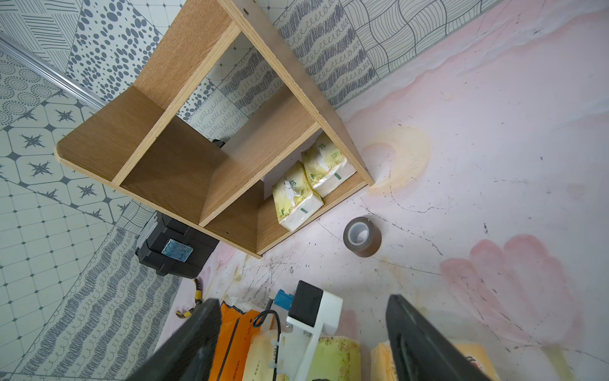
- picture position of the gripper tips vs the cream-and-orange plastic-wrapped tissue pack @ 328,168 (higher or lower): Lower.
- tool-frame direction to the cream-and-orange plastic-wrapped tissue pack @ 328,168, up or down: Down.
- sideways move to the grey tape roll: Right by 4 inches.
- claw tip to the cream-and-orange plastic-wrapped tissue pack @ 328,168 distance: 13 inches.
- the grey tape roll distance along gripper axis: 8 inches.
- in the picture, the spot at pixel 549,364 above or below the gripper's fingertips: Below.
